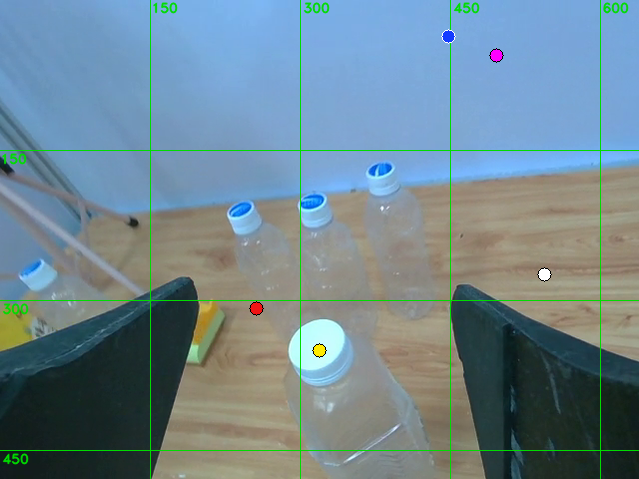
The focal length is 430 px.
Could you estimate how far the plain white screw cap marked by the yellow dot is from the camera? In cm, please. 27
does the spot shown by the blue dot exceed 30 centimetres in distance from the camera Yes.
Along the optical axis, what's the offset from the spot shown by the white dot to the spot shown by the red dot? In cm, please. 11
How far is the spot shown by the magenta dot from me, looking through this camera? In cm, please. 59
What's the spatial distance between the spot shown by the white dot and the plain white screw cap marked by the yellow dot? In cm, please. 38
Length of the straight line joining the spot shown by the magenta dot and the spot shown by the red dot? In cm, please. 50
